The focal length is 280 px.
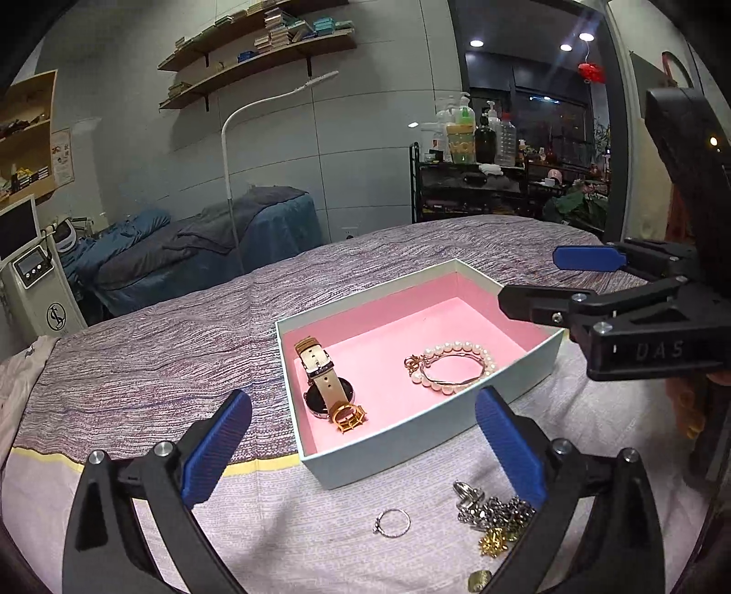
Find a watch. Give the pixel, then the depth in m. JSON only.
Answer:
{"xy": [320, 375], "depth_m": 0.188}

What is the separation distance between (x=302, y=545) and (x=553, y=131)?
494.6cm

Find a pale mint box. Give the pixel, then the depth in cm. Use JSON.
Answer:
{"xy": [425, 439], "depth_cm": 16.1}

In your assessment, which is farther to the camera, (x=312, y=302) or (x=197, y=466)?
(x=312, y=302)

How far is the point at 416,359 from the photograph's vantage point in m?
0.24

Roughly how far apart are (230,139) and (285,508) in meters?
1.76

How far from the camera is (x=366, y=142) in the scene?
3.962ft

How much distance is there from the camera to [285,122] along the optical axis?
1.20 m

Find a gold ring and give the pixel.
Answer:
(348,416)

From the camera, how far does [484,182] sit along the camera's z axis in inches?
27.72

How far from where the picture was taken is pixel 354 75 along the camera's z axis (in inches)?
39.90

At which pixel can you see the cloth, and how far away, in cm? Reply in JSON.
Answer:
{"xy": [297, 526], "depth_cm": 13.6}

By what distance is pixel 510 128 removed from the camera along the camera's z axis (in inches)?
25.50

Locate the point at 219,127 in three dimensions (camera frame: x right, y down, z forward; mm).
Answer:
(-867, -1086, 1242)

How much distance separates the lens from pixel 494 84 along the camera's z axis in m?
2.84

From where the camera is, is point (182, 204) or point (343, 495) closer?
point (343, 495)

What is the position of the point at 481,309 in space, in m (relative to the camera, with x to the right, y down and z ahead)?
(0.123, 0.000, 0.276)

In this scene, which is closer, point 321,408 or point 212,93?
point 321,408

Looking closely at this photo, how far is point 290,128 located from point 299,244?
28.61 inches

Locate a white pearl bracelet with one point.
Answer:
(450, 368)

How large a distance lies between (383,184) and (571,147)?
3994 mm

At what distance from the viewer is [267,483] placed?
6.55 inches
